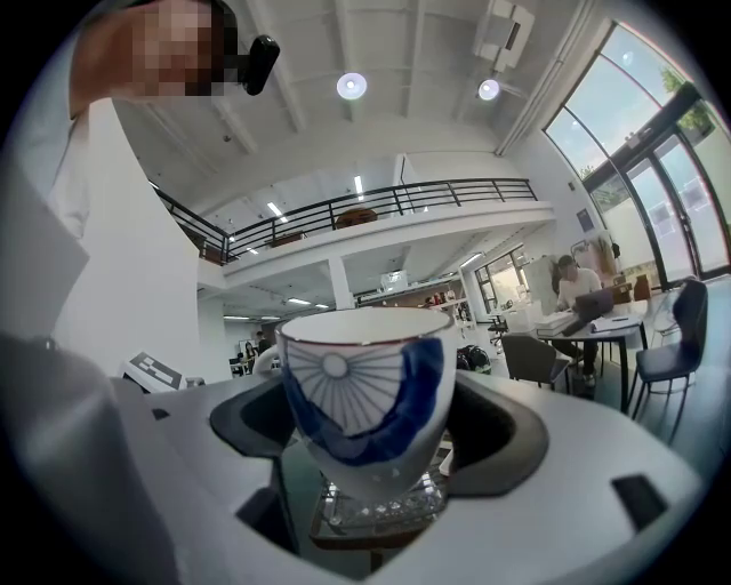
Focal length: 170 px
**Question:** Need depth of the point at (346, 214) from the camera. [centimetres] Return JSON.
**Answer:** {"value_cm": 337.1}

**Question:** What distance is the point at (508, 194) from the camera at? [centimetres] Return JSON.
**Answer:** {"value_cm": 328.6}

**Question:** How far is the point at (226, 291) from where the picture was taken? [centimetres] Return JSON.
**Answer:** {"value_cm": 312.9}

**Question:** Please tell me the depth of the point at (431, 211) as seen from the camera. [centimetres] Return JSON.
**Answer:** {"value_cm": 292.6}

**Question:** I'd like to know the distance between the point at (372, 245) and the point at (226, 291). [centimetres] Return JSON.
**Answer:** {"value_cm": 326.9}

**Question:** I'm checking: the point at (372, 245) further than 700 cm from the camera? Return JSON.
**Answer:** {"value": false}

